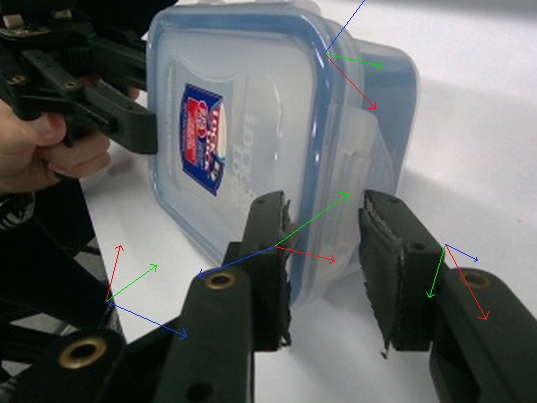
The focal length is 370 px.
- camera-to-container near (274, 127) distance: 10.4 cm
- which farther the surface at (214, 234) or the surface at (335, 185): the surface at (214, 234)
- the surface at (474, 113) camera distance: 15.2 cm
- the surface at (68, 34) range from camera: 21.2 cm
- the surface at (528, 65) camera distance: 14.9 cm
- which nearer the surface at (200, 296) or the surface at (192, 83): the surface at (200, 296)
